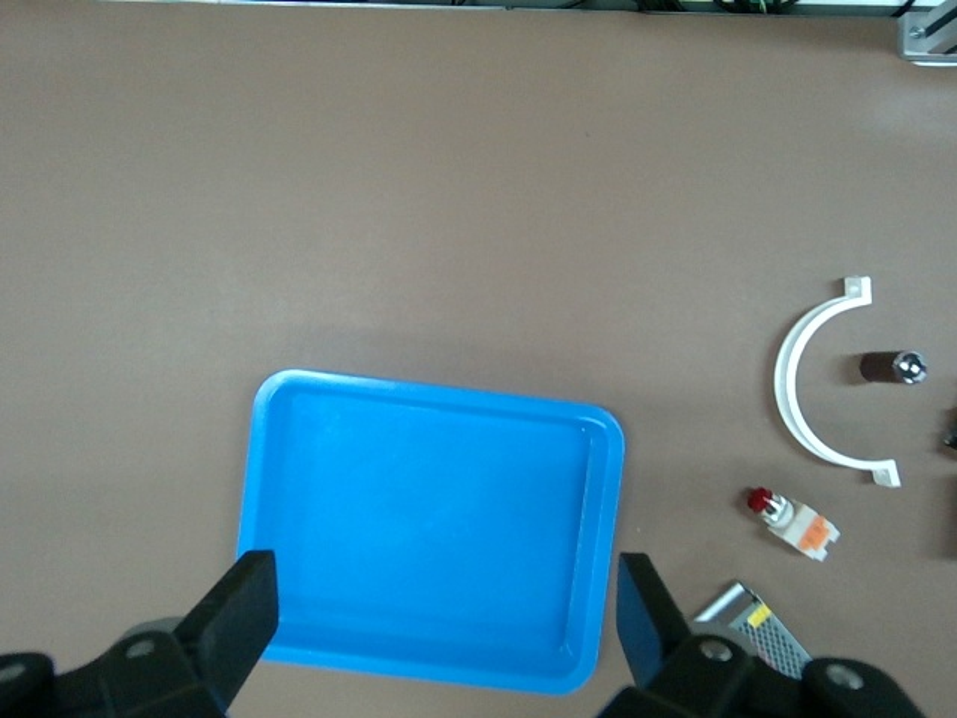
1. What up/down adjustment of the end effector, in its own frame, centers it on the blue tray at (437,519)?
11.3 cm down
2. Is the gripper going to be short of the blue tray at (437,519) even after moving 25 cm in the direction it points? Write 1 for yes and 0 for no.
1
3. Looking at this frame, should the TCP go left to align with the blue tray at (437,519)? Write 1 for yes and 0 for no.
1
